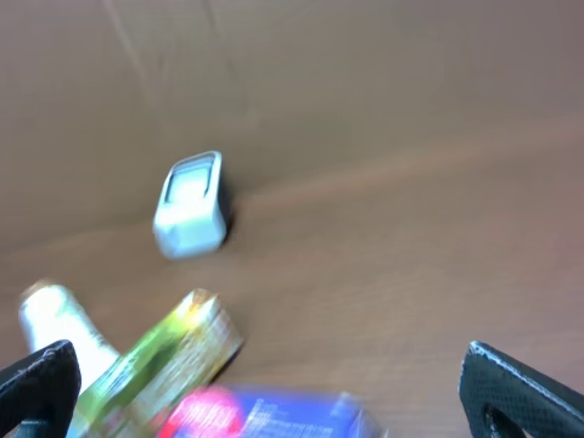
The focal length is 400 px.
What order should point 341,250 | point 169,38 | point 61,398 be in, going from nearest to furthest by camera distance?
point 61,398, point 341,250, point 169,38

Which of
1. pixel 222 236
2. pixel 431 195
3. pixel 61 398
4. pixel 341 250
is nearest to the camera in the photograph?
pixel 61 398

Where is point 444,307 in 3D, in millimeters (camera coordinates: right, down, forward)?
(119, 69, 316)

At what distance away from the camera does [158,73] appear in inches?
22.92

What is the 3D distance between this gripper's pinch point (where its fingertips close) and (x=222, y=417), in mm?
155

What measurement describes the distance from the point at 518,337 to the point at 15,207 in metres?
0.861

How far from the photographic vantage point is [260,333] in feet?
1.163

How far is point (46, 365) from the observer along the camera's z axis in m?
0.079

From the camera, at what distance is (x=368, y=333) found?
1.042 ft

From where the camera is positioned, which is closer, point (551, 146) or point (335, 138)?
point (551, 146)

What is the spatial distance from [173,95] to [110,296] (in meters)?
0.311

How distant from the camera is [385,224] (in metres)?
0.442

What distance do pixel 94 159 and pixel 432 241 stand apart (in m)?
0.574

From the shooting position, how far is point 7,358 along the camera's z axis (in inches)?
17.66

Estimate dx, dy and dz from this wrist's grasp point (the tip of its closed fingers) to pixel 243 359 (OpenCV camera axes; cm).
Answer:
(-3.5, 8.5, 24.0)

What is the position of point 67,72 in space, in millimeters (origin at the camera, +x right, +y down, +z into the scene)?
(-355, -232, 598)

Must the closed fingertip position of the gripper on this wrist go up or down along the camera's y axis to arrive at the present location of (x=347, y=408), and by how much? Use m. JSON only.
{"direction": "down", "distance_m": 0.066}

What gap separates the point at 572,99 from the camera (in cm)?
53.1

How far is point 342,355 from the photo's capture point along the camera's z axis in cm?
30.6

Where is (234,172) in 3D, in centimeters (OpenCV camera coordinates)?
(-9.6, -7.7, 64.8)

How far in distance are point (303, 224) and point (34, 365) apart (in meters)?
0.430

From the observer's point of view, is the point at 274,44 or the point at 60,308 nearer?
the point at 60,308

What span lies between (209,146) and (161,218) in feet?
0.554

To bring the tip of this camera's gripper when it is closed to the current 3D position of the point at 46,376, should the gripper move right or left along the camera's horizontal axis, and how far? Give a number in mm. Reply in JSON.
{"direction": "left", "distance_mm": 45}

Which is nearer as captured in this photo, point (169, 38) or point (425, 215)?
point (425, 215)

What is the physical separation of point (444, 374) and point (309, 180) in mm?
386

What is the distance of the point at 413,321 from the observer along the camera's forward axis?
12.35 inches
